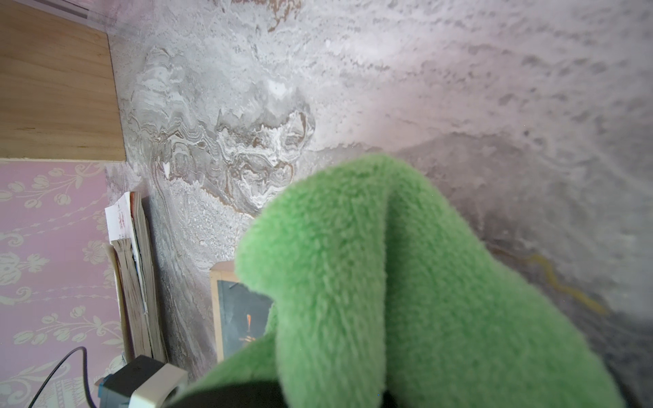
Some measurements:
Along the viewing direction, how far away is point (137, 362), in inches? 7.5 in
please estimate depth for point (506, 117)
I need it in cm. 7.5 cm
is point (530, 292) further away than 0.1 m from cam no
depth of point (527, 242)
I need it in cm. 7.3 cm
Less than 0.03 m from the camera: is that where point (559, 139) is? no
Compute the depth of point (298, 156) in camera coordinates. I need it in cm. 13.3 cm
